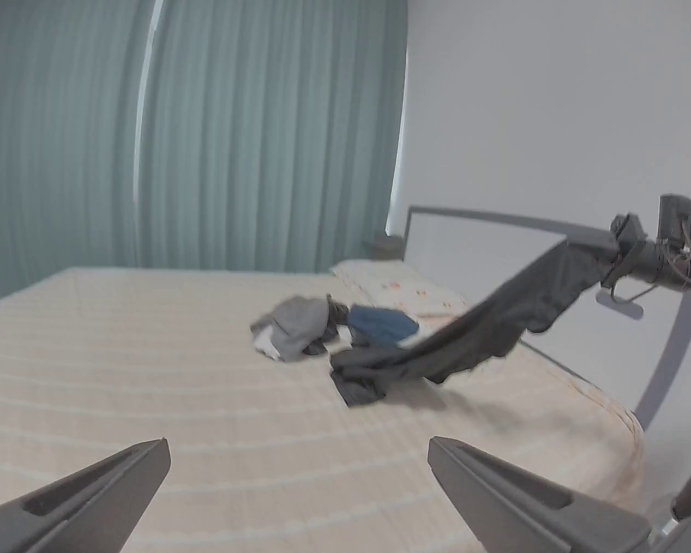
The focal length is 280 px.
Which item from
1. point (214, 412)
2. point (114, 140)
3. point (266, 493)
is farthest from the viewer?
point (114, 140)

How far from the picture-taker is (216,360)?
0.598m

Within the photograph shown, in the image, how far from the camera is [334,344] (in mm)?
784

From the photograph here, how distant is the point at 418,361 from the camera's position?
0.515 metres

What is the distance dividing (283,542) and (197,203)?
1.771m

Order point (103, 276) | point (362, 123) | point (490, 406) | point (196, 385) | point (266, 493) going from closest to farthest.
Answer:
point (266, 493) < point (196, 385) < point (490, 406) < point (103, 276) < point (362, 123)

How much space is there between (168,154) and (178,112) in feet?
0.904

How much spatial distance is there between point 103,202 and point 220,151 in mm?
822

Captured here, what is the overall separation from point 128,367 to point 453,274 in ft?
4.298

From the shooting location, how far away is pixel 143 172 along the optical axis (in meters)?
1.422

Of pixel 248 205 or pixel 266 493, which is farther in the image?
pixel 248 205

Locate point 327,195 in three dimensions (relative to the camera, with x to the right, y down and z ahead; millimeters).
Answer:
(-112, -543, 1878)

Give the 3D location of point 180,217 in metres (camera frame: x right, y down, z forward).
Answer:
(-1.012, -0.389, 1.569)

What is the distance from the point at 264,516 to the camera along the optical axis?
26.9cm

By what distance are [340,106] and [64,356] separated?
1958mm

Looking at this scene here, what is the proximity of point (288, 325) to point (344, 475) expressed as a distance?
393mm

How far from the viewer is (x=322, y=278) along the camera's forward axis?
5.053 feet

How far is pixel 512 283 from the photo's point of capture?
388mm

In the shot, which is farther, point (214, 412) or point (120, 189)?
point (120, 189)

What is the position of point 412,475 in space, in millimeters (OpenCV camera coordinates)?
(115, 302, 374)

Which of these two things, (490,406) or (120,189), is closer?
(490,406)

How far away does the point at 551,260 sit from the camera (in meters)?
0.344

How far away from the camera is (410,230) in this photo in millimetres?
1703
